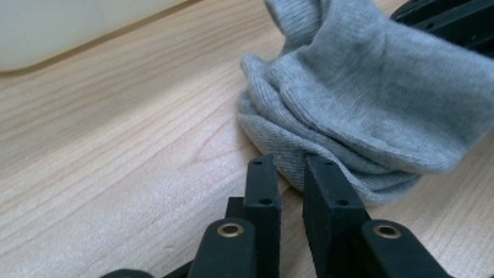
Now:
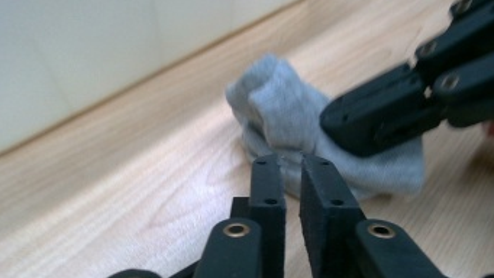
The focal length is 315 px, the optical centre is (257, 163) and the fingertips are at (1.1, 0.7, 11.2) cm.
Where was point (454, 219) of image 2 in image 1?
out of view
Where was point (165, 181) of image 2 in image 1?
[210, 115]
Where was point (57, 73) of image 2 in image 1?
out of view
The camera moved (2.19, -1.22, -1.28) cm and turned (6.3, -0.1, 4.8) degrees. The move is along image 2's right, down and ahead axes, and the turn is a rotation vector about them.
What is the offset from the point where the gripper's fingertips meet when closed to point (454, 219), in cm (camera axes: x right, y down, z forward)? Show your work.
In image 1: out of view, so can't triangulate
Estimated depth ≈ 14.3 cm
Right of the camera = (x - centre x) × depth / focal length = (454 - 257) × 14.3 / 315 = 8.9 cm
Down from the camera = (y - centre y) × depth / focal length = (219 - 163) × 14.3 / 315 = 2.5 cm
Offset = (right, down, depth) - fingertips = (8.9, 2.5, 14.3) - (1.1, 0.7, 11.2) = (7.8, 1.8, 3.1) cm
If I closed now, would that point be between the fingertips? no
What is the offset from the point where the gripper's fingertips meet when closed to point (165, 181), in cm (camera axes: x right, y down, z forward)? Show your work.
In image 1: (210, 115)
Lens distortion: small
Corrected for the turn = (210, 115) rotated by (-6.3, 0.1, -4.8) degrees = (209, 154)
Disparity in x = 209 - 165 = 44 px
Pixels from centre = 209 - 257 = -48 px
Depth = (focal length × move right - pixels from centre × move ahead) / disparity = (315 × 2.19 - (-48) × (-1.28)) / 44 = (689.85 - 61.44) / 44 = 628.41 / 44 = 14.3 cm
Right of the camera = (x - centre x) × depth / focal length = (165 - 257) × 14.3 / 315 = -4.2 cm
Down from the camera = (y - centre y) × depth / focal length = (181 - 163) × 14.3 / 315 = 0.8 cm
Offset = (right, down, depth) - fingertips = (-4.2, 0.8, 14.3) - (1.1, 0.7, 11.2) = (-5.3, 0.1, 3.1) cm
If I closed now, would that point be between the fingertips? no
